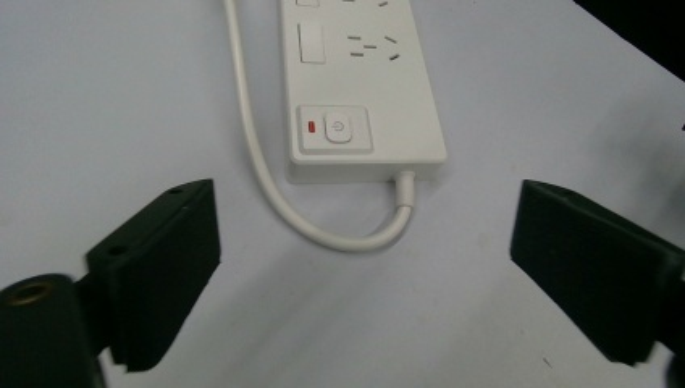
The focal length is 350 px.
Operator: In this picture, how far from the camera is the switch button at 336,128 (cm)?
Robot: 17.8 cm
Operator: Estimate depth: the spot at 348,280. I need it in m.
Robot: 0.178 m
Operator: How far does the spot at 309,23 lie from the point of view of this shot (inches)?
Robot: 8.1 in
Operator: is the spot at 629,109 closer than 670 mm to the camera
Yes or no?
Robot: yes
